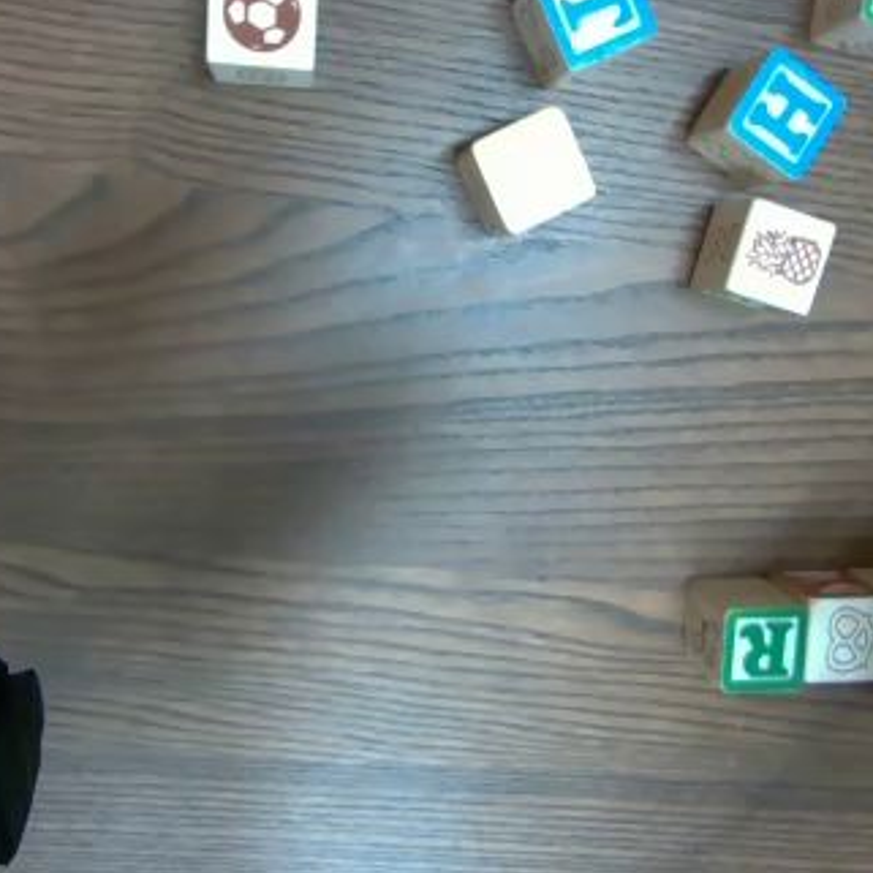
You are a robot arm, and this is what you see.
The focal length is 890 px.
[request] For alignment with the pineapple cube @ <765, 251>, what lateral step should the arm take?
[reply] The lateral offset of the pineapple cube @ <765, 251> from the gripper fingertips is 10.2 cm to the right.
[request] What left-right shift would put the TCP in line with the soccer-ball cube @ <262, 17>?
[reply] The lateral move that lines the hand up with the soccer-ball cube @ <262, 17> is 5.1 cm to the left.
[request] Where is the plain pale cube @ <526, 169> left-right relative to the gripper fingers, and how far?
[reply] For the fingers to line up with the plain pale cube @ <526, 169>, the hand should shift 2.5 cm to the right.
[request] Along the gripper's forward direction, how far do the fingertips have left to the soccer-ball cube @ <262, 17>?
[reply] Projected onto the approach axis, the distance from the fingertips to the soccer-ball cube @ <262, 17> comes to 19.8 cm.
